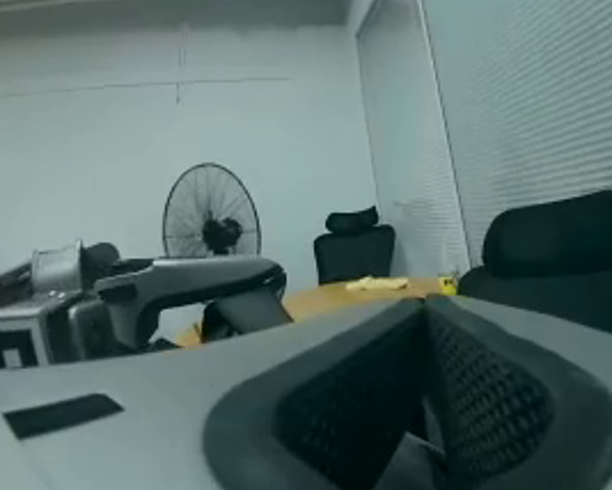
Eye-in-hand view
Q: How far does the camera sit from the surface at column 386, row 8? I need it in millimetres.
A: 1606 millimetres, roughly.
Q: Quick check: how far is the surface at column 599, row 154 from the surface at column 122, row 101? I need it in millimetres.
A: Close to 2804 millimetres.
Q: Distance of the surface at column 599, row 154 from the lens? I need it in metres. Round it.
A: Looks like 0.59 metres.
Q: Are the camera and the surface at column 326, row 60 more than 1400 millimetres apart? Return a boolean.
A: True
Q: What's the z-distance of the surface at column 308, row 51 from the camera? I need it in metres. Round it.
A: 2.39 metres.
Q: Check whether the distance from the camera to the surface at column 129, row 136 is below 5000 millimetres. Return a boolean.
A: True
